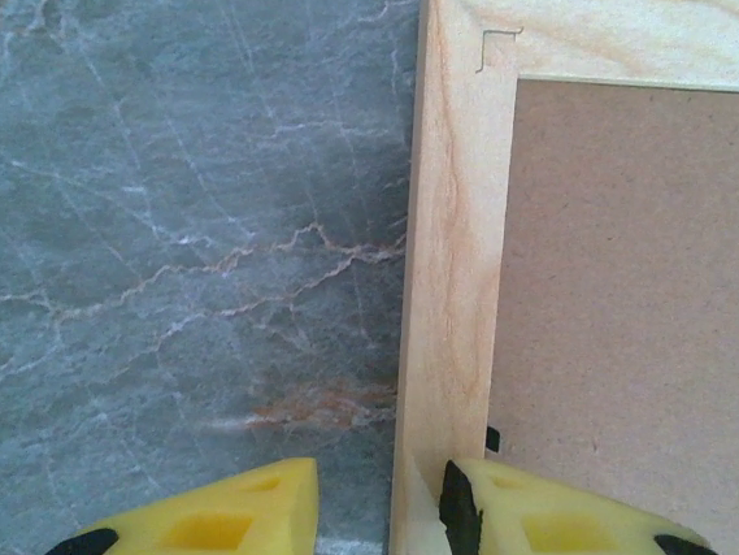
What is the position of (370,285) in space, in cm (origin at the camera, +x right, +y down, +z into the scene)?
(0.0, 0.2, 10.1)

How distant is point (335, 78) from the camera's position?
96mm

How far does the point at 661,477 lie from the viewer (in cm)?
10.7

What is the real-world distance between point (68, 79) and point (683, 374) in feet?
0.44

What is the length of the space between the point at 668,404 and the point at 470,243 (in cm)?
5.6

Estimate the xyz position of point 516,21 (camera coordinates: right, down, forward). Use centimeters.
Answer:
(2.5, -4.4, 8.8)

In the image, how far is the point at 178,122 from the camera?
9.6 cm

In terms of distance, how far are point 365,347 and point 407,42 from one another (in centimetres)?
5.9

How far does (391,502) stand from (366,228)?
5.8cm

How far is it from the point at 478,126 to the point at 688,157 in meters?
0.04

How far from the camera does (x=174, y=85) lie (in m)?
0.10

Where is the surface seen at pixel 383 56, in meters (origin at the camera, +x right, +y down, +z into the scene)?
(0.003, -0.041, 0.095)

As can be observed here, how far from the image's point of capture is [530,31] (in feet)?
0.29

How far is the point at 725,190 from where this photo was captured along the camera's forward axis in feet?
0.32

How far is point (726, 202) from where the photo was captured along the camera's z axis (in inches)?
3.90

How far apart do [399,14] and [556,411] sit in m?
0.08

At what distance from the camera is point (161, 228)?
0.10m

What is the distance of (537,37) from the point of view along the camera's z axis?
8.9 cm
